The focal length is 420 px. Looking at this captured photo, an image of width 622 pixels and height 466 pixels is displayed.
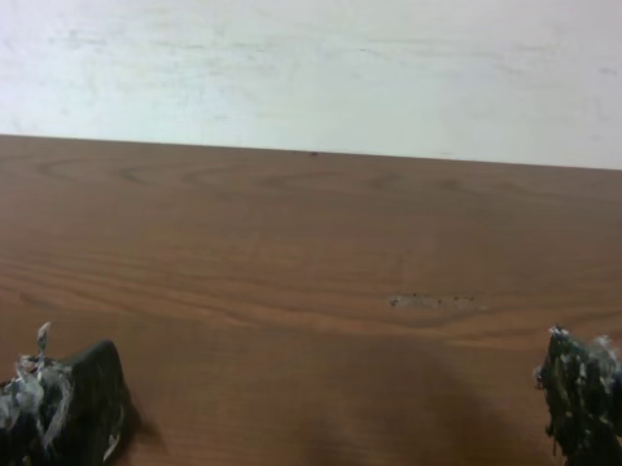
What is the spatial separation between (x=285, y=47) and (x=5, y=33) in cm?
39.0

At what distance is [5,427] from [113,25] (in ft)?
2.007

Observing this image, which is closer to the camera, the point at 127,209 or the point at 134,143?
the point at 127,209

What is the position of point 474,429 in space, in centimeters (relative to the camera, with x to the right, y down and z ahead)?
(10.0, 12.0, 25.3)

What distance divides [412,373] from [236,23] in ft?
1.519

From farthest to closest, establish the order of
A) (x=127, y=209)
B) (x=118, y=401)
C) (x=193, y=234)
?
(x=127, y=209), (x=193, y=234), (x=118, y=401)

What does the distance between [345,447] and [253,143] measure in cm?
45.3

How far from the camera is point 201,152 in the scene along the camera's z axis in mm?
599

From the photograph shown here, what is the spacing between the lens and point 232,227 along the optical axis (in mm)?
438

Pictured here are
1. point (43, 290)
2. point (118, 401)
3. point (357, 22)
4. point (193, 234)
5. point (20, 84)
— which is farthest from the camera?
point (20, 84)

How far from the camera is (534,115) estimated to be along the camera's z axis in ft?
1.780

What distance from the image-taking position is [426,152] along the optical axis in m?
0.581

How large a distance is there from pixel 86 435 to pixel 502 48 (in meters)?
0.572

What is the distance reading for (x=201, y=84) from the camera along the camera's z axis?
0.574 metres

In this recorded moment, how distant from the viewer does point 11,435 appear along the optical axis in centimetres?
6.4

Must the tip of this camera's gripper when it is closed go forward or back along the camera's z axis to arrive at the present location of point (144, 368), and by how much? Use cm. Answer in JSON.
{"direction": "forward", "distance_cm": 19.7}

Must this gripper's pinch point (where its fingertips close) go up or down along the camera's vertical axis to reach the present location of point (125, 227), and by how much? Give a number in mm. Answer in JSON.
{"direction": "up", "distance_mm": 41}

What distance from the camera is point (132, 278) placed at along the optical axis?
1.216 feet

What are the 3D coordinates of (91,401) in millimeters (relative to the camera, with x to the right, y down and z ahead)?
(-43, 33, 82)

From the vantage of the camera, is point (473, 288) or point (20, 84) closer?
point (473, 288)

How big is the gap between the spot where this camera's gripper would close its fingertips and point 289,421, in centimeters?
18.3

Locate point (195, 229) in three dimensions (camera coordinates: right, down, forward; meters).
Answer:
(-0.118, -0.003, 0.433)

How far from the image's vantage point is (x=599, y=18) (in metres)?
0.481

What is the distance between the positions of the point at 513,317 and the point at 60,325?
35.4 cm

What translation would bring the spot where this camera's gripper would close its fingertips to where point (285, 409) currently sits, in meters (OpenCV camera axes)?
(-0.018, 0.077, 0.170)

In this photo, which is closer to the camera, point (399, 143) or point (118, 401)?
point (118, 401)

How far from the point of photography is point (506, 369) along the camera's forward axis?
11.39 inches
